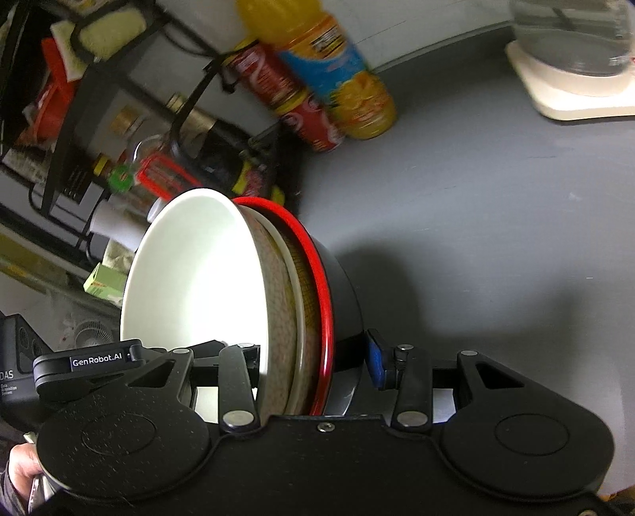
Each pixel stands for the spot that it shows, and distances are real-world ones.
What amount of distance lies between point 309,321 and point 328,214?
0.787ft

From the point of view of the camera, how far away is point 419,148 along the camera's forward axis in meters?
0.298

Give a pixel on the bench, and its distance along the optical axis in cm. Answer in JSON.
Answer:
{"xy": [496, 191], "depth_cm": 22.6}

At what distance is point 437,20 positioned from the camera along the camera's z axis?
0.850 ft

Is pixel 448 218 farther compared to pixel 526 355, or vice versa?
pixel 448 218

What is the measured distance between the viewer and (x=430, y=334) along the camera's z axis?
0.217 m

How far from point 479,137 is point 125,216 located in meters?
0.504

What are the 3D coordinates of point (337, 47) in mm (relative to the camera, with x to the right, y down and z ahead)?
(13, -223, 246)

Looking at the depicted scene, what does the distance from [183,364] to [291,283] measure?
54 mm

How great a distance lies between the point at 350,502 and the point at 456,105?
0.371m

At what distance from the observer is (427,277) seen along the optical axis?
23.8 cm

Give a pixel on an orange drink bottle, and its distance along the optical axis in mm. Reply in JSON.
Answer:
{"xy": [337, 68], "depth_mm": 261}

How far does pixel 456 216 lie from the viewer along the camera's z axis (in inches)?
9.54

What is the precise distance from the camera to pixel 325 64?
25.6 centimetres

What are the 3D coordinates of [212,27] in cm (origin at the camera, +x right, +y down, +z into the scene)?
(-14.4, -30.1, 26.6)

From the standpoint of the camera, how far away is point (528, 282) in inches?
7.24

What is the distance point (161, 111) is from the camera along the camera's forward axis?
21.8 cm

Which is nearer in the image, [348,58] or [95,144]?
[348,58]

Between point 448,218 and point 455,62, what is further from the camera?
point 455,62
